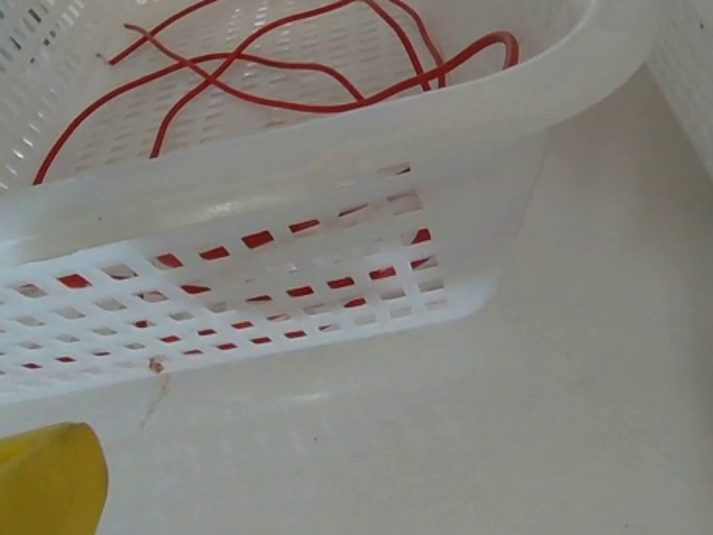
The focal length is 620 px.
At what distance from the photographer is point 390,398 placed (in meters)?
0.182

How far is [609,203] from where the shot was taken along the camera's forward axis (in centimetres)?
20.7

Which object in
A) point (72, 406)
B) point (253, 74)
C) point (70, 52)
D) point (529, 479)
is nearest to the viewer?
point (529, 479)

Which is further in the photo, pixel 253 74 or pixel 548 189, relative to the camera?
pixel 253 74

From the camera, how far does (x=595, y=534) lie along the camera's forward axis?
5.70 inches

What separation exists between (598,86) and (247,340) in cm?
12.0

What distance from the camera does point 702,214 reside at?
194 mm

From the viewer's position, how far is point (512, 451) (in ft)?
0.533

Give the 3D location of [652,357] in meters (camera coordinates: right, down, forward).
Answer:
(0.083, 0.025, 0.168)

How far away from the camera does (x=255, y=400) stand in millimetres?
194

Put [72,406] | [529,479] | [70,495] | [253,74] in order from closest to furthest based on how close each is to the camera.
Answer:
1. [70,495]
2. [529,479]
3. [72,406]
4. [253,74]

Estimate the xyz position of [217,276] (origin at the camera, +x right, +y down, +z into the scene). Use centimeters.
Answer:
(-3.0, 0.2, 13.8)

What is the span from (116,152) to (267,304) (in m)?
0.182

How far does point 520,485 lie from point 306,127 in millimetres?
110

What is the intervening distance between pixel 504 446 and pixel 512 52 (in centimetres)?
10.6

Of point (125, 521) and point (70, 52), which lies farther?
point (70, 52)

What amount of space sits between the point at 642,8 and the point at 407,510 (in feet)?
0.419

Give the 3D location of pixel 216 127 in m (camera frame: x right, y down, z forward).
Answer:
(-0.066, -0.066, 0.290)

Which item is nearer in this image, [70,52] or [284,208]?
[284,208]

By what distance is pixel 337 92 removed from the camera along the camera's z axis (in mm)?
283

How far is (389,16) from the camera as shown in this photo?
1.037 ft

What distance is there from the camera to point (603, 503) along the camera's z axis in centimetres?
14.8

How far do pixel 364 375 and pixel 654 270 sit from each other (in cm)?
9.5
